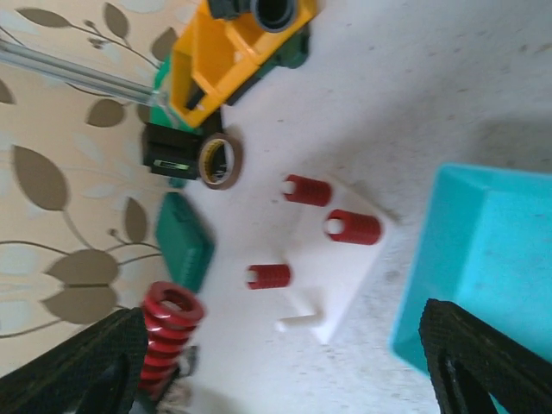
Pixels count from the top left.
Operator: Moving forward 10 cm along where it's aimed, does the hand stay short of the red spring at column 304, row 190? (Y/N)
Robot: Y
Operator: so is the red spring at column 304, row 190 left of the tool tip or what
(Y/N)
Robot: N
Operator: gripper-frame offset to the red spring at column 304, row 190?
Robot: 2.7 cm to the right / 7.5 cm down / 26.0 cm forward
